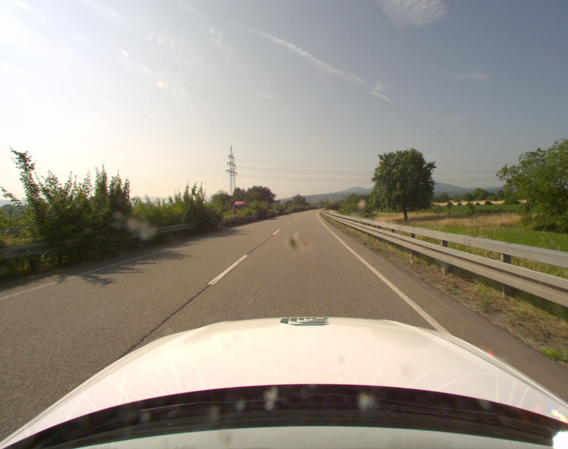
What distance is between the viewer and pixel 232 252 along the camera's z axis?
35.8 feet

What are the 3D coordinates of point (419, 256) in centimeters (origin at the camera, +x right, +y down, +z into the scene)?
(379, 87, 807)

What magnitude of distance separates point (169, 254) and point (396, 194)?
5673 centimetres

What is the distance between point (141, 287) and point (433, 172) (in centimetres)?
6587

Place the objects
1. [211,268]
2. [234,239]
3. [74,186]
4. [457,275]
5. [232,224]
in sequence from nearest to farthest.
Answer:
[457,275], [211,268], [74,186], [234,239], [232,224]

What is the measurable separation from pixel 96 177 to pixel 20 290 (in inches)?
241

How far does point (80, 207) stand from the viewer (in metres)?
9.51

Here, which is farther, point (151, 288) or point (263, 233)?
point (263, 233)

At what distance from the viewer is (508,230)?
135 feet

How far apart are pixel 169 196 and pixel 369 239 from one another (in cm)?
1260

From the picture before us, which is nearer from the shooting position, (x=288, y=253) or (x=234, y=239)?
(x=288, y=253)

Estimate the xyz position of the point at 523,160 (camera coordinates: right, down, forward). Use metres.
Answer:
(34.88, -9.18, 40.35)

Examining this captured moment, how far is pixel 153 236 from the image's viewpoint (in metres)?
14.5

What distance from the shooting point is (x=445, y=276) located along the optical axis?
6.44 m

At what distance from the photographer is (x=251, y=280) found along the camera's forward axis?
661 cm

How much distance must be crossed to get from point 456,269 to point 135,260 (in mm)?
9430

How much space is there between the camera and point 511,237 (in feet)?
115

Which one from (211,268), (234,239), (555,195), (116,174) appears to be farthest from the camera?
(555,195)

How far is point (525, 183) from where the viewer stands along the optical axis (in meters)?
36.3

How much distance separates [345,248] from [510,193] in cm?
4391

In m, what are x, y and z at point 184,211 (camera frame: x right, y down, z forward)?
(-5.89, -0.79, 17.77)

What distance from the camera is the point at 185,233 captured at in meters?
18.3
